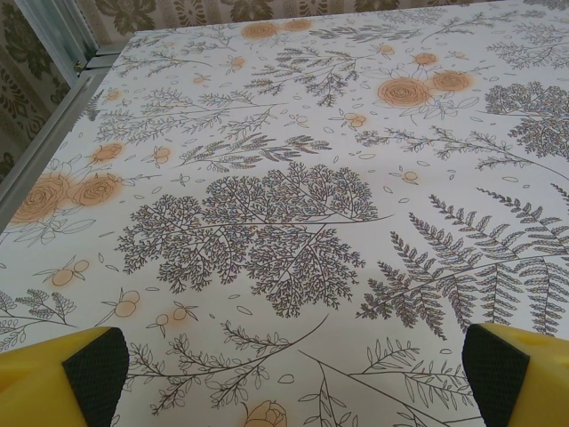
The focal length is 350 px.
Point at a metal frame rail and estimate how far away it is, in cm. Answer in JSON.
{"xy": [49, 40], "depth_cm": 37.5}
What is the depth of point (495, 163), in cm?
22.0
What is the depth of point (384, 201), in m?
0.21
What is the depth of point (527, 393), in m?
0.07
